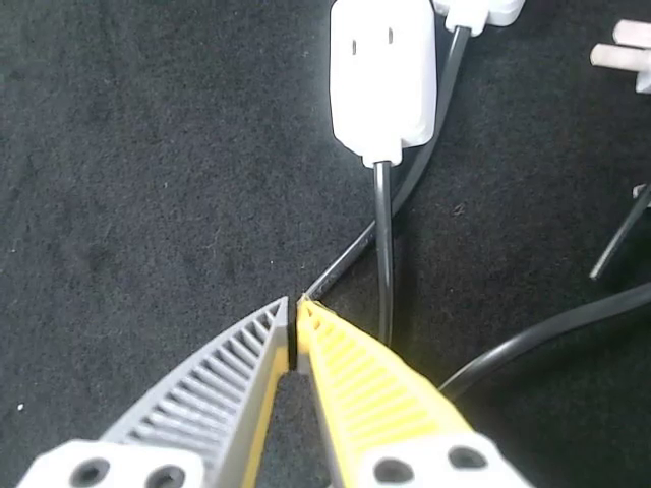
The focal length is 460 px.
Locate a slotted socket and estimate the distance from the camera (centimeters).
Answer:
(381,71), 14.0 centimeters

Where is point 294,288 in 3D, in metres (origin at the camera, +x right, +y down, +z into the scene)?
(-0.008, 0.017, 0.157)

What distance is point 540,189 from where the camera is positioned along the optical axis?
0.459ft

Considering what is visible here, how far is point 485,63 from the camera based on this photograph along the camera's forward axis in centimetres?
15.2

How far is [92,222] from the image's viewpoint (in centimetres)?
18.9

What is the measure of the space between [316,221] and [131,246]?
0.076 m

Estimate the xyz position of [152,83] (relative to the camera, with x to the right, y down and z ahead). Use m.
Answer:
(-0.068, -0.065, 0.193)

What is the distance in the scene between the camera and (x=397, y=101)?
0.450ft

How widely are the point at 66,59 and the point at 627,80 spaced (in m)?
0.221

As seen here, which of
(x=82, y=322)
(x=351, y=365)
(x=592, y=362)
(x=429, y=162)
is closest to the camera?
(x=351, y=365)

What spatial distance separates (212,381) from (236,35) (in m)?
0.142

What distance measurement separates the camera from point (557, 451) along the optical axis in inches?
4.96

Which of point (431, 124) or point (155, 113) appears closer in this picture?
point (431, 124)

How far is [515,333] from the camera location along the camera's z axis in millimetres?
134

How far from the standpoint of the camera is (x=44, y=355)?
0.602ft

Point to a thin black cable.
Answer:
[346, 259]

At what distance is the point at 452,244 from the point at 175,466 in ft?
0.337

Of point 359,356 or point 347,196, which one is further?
point 347,196

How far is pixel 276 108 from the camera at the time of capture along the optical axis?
0.567 ft
